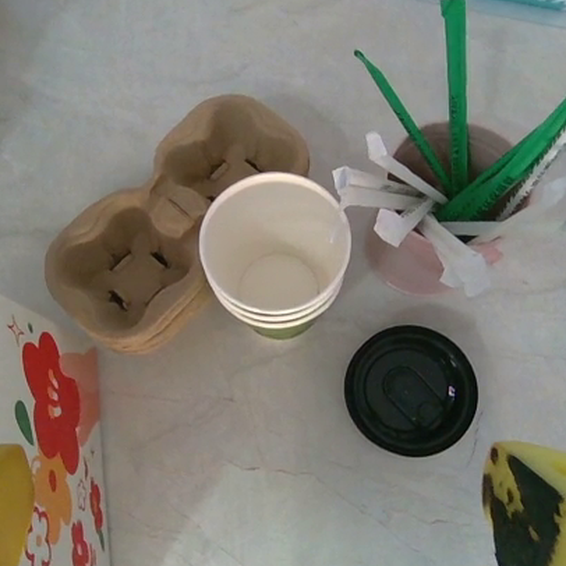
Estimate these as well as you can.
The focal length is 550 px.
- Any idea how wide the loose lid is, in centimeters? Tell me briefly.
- It's about 9.1 centimetres across.
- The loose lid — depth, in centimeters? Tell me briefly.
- Somewhere near 39.8 centimetres.
